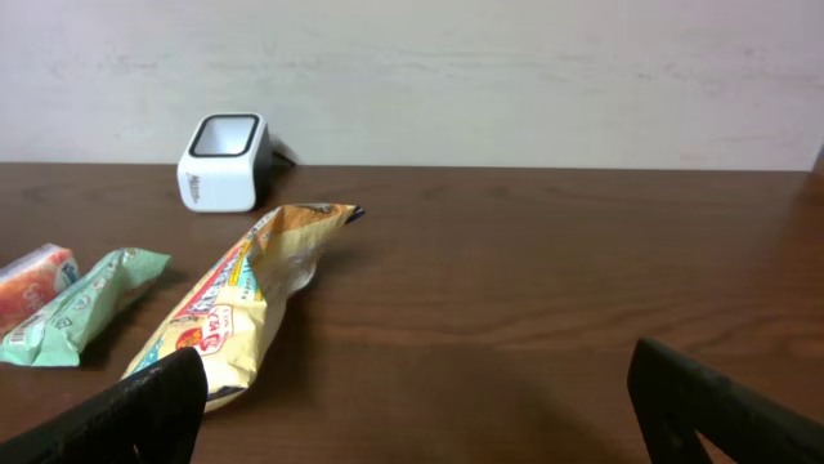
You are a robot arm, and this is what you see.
Is the teal packet less than 0.2 m from where the fingers end?
1: Yes
2: No
-> 2
